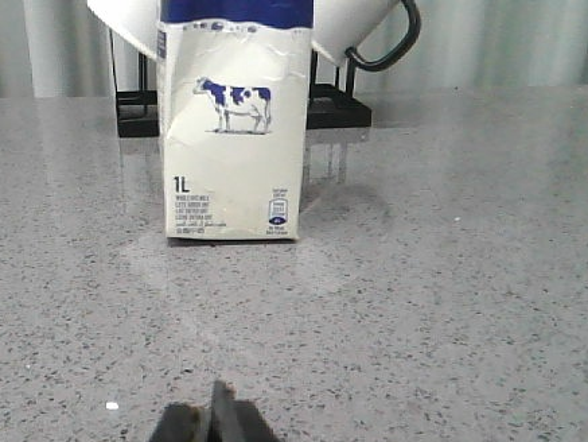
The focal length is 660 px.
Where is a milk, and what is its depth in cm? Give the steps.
Position in the image: (233, 57)
Endpoints: (160, 119), (304, 119)
Apparent size = 304 - 160 = 144 px
True size: about 7.2 cm
Distance from the camera = focal length * true size / apparent size = 660 * 7.2 / 144 = 33.0 cm
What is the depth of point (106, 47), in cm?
71.8
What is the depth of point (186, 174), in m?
0.340
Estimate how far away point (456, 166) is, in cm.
48.6
